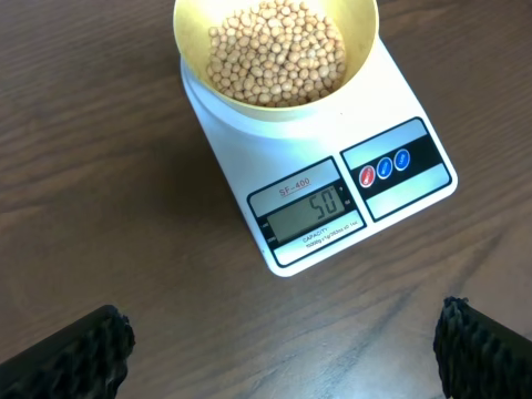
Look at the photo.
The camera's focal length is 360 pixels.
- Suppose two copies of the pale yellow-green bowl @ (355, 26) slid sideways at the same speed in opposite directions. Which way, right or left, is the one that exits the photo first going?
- right
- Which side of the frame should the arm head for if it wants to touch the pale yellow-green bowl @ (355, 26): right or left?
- right
